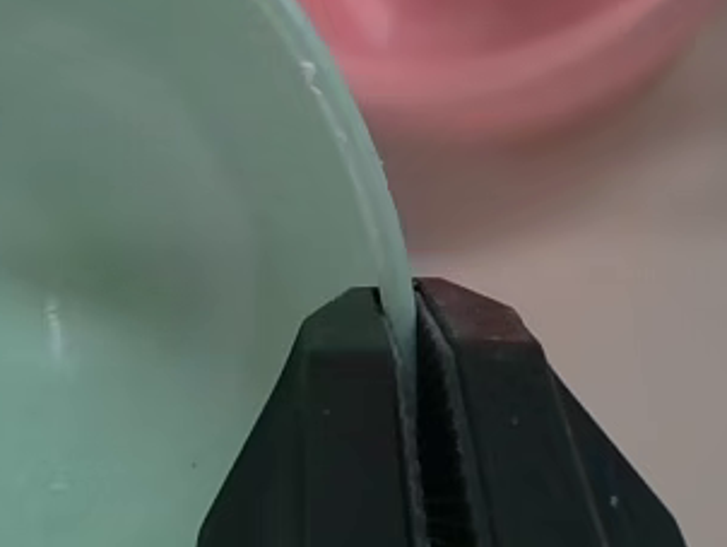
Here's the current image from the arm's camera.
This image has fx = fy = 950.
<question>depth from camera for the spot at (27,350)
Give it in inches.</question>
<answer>5.5</answer>
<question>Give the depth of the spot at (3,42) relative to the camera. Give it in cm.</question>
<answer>12.1</answer>
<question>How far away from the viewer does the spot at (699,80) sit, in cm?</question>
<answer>23.4</answer>
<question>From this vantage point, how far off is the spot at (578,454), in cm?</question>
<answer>6.9</answer>
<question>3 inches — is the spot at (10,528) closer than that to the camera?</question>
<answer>Nope.</answer>
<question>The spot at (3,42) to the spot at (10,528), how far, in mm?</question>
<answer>72</answer>
